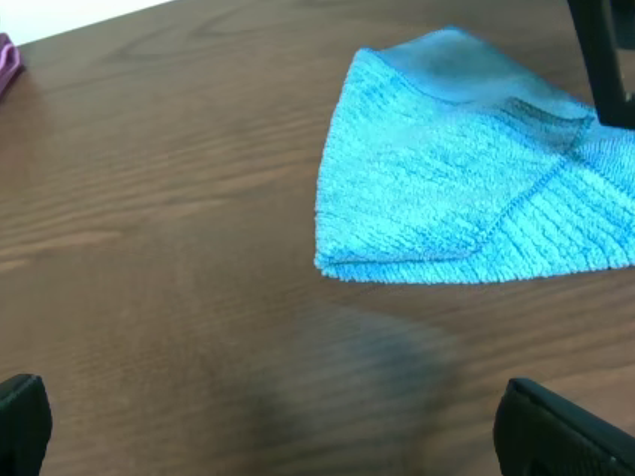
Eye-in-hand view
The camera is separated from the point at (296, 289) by 26.5 cm.
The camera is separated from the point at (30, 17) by 52.0 cm.
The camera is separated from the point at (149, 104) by 40.2 cm.
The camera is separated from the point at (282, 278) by 27.0 cm.
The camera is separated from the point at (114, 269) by 28.6 cm.
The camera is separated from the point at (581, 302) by 24.5 cm.
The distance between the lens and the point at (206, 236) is 29.6 cm.
